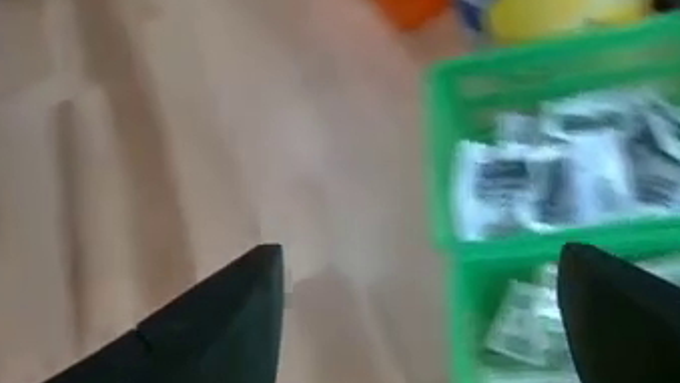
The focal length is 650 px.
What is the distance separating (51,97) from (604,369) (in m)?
0.530

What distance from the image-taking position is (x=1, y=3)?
641mm

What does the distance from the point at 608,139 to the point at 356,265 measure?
149mm

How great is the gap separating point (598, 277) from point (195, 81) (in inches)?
17.09

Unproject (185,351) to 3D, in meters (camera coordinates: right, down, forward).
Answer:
(-0.016, 0.017, 0.070)

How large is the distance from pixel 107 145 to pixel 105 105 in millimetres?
42

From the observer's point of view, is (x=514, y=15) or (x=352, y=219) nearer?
(x=514, y=15)

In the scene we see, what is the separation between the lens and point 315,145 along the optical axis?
417 mm

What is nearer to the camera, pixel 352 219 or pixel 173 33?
pixel 352 219

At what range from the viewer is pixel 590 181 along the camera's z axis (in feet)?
0.958

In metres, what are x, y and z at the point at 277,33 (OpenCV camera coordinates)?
(-0.046, -0.119, 0.485)

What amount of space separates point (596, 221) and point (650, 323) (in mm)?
221

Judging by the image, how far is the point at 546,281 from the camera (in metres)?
0.269

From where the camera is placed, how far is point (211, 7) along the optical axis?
0.529m

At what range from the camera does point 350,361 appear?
0.335 m

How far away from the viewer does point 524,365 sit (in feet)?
0.865

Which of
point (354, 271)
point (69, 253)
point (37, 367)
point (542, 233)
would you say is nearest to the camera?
point (542, 233)

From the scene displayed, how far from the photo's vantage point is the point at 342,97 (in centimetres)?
43.2

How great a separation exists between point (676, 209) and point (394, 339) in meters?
0.148

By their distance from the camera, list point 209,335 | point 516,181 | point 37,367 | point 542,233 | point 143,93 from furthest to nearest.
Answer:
1. point 143,93
2. point 37,367
3. point 516,181
4. point 542,233
5. point 209,335

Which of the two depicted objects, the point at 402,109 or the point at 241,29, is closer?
the point at 402,109

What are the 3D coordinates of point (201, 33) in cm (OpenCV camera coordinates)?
(-10.9, -12.6, 51.4)

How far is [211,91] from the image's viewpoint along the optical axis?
18.70 inches
